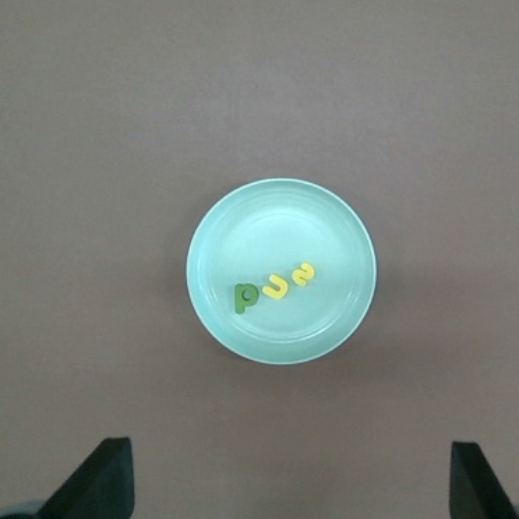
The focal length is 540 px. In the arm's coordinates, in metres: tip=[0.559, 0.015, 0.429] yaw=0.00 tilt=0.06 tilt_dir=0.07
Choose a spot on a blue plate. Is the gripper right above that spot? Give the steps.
Blue plate: pixel (281, 260)
Spot straight below the gripper: (296, 270)
Error right in the picture ≈ -0.016 m
Error up in the picture ≈ 0.011 m
Picture right, in the arm's axes = (cos(yaw), sin(yaw)) = (cos(0.00), sin(0.00)) = (1.000, 0.000)
Picture up, in the arm's axes = (-sin(yaw), cos(yaw)) = (0.000, 1.000)
Move = error right × picture right + error up × picture up = -0.016 × (1.000, 0.000) + 0.011 × (0.000, 1.000) = (-0.016, 0.011) m
New position = tip + move = (0.559, 0.015) + (-0.016, 0.011) = (0.543, 0.026) m
Distance to move = √((-0.016)² + 0.011²) = 0.019 m
Lined up (within 0.02 m)? 0.019 < 0.02, so yes
